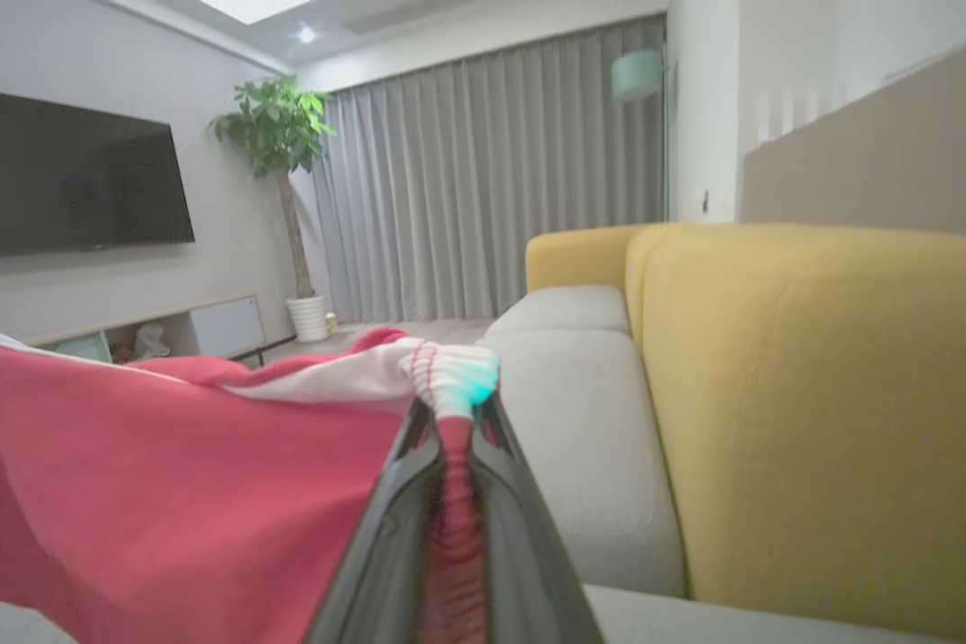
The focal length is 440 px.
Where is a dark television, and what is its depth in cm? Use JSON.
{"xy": [51, 180], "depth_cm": 206.5}
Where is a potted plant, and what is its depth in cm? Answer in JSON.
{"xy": [278, 134], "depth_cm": 322.5}
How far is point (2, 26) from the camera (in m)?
1.909
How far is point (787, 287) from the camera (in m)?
0.411
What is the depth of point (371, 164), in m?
3.915
